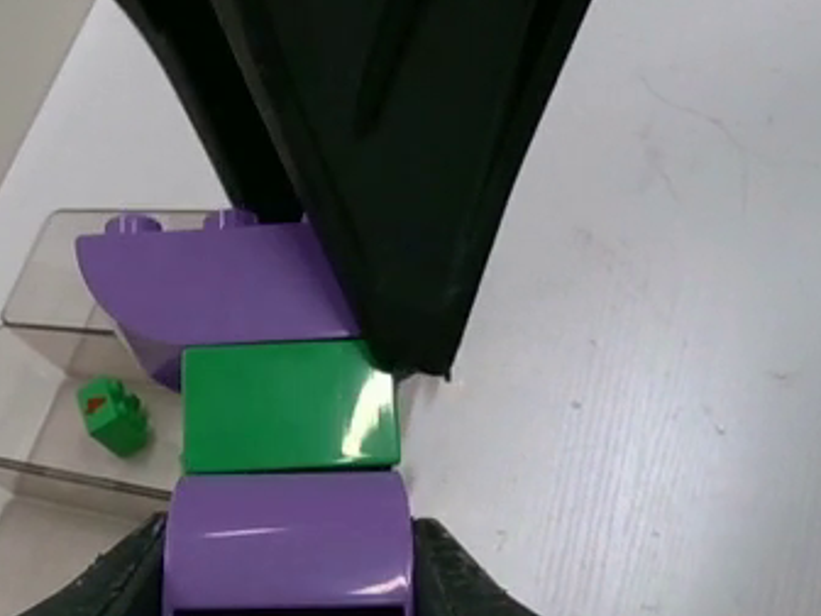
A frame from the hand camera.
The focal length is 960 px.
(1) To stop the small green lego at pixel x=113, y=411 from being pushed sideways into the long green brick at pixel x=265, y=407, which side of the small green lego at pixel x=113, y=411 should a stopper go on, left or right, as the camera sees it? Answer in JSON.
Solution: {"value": "right"}
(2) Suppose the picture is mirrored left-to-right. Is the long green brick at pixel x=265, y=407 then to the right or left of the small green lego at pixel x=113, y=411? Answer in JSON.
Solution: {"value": "left"}
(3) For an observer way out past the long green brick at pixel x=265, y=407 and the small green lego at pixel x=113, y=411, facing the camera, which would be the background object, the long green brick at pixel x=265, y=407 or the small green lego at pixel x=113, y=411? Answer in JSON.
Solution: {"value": "the long green brick"}
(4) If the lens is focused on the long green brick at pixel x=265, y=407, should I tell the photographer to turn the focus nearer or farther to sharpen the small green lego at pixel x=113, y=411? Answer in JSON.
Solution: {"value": "farther"}
